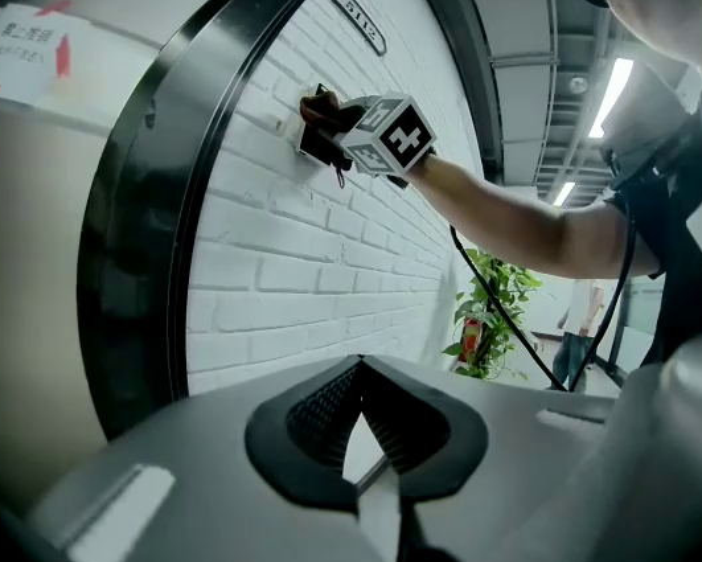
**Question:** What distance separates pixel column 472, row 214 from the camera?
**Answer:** 233 mm

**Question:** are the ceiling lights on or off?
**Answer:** on

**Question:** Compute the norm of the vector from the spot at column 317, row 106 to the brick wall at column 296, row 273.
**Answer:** 283 mm

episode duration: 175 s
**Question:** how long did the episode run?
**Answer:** The episode ran for 175 s.

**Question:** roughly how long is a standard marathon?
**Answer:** about 42.2 km

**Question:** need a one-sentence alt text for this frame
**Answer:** A wrist-camera view of a black gripper in a corridor, with a person's arm reaching past a white brick wall alongside a cube with black and white markers.

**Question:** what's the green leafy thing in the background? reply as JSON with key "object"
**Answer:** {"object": "plant"}

